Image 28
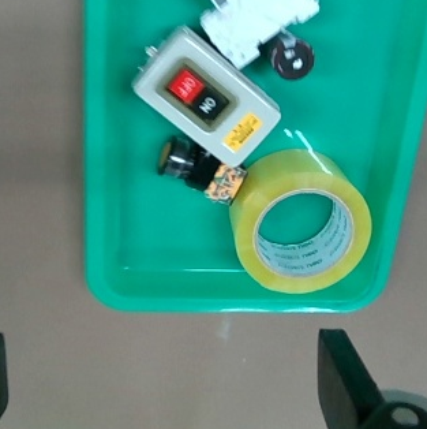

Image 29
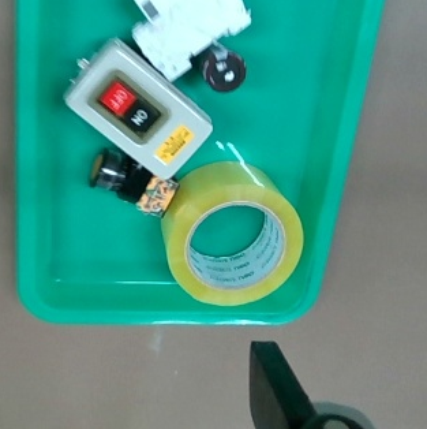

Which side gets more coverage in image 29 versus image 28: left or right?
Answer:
Right
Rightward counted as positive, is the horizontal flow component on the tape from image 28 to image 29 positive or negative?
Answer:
Negative
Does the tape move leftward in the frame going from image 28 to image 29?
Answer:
Yes
